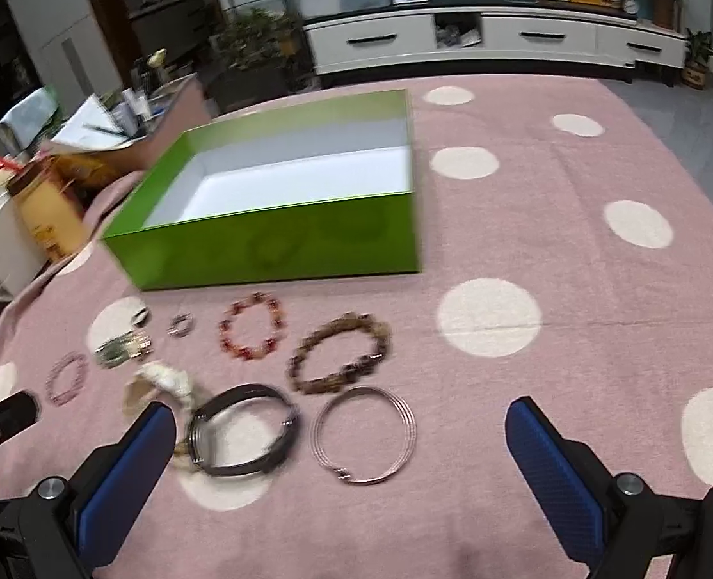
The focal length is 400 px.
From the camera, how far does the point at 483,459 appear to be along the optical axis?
0.20 metres

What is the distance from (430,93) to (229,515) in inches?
22.88

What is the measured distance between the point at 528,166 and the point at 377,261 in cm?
21.3

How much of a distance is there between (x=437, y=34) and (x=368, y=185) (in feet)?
5.50

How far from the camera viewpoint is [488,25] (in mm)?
1465

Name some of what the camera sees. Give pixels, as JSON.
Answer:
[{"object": "metal bangle", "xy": [365, 433]}]

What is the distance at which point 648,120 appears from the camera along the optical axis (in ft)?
4.08

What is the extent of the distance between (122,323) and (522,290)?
13.79 inches

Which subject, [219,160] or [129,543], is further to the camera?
[219,160]

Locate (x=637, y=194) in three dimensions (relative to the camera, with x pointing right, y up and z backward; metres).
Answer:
(0.285, 0.095, -0.317)

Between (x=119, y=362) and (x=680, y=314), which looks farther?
(x=119, y=362)

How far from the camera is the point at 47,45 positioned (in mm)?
1793

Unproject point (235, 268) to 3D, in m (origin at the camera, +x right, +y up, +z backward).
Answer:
(-0.099, 0.017, -0.313)

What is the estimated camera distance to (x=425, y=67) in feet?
5.60

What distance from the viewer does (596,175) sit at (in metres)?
0.35

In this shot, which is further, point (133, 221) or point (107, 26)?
point (107, 26)

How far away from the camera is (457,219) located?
13.18 inches

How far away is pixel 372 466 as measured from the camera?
209mm
